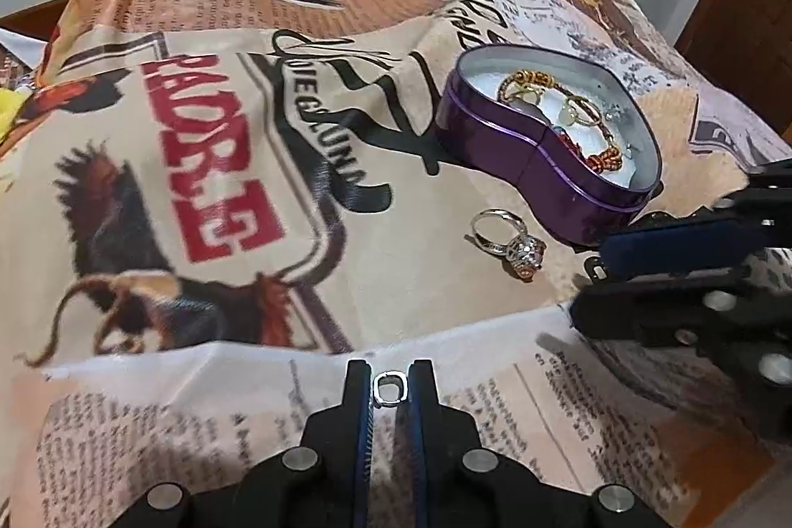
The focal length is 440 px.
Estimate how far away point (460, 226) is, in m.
0.166
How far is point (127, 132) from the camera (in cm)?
13.8
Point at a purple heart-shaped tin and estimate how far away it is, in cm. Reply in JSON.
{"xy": [505, 157], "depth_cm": 17.4}
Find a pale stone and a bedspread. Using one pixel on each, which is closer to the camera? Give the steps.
Pale stone: pixel (507, 242), depth: about 16.6 cm
Bedspread: pixel (220, 203), depth: about 14.4 cm
Depths: 14.4 < 16.6
Closer to the camera: bedspread
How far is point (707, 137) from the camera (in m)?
0.193
